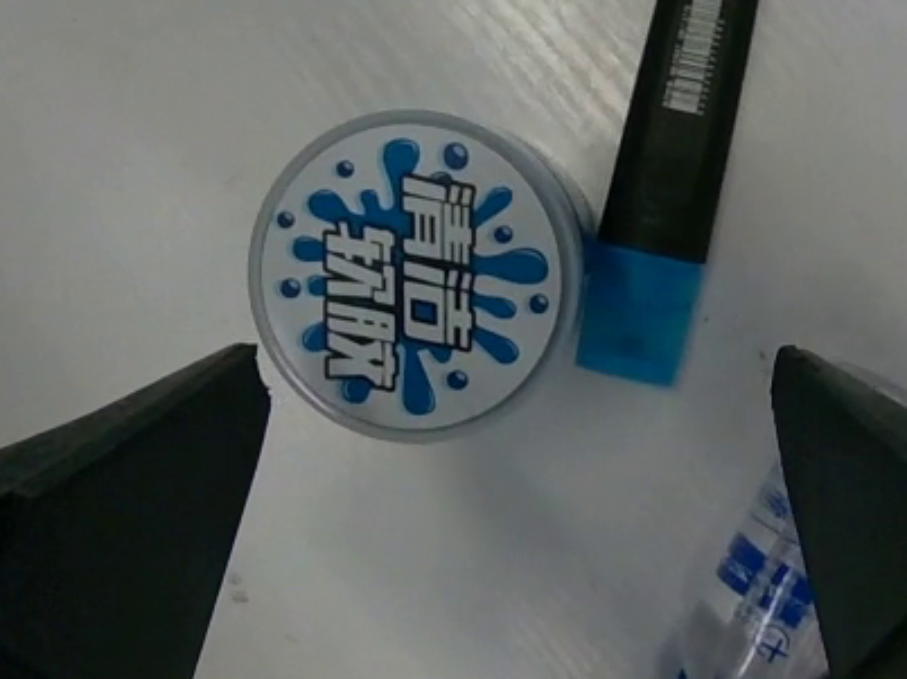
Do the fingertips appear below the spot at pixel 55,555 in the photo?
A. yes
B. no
B. no
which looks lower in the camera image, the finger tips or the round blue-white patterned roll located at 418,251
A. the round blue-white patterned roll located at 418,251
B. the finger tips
B. the finger tips
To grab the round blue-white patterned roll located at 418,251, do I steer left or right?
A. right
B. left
B. left
